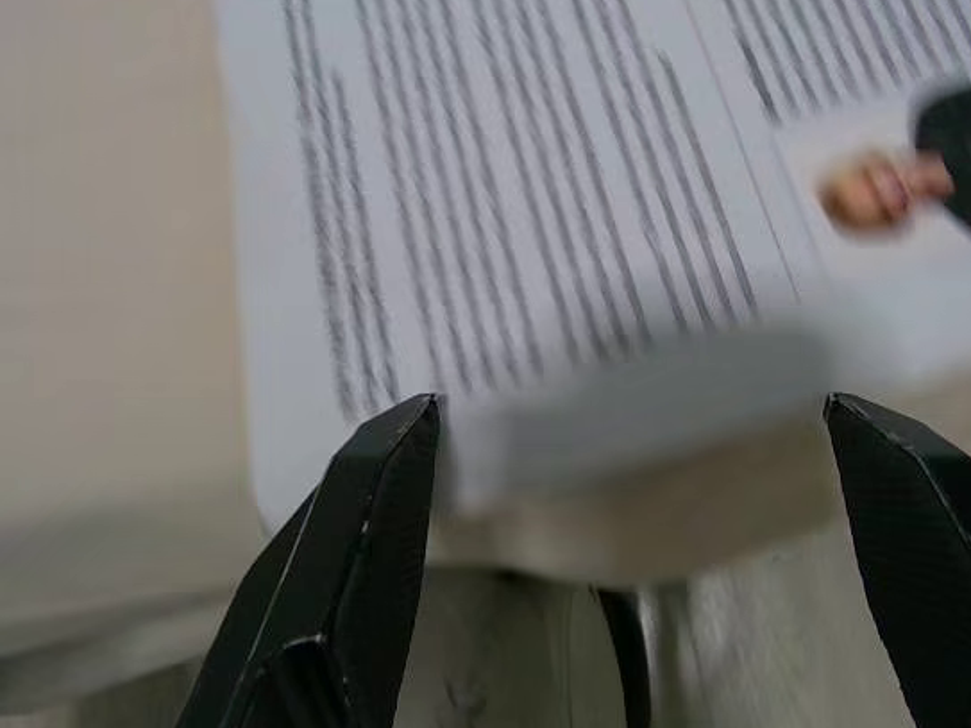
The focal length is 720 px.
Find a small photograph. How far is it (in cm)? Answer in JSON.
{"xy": [907, 181], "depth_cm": 12.3}
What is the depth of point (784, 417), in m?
0.116
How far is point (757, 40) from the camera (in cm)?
13.1
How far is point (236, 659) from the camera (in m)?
0.064
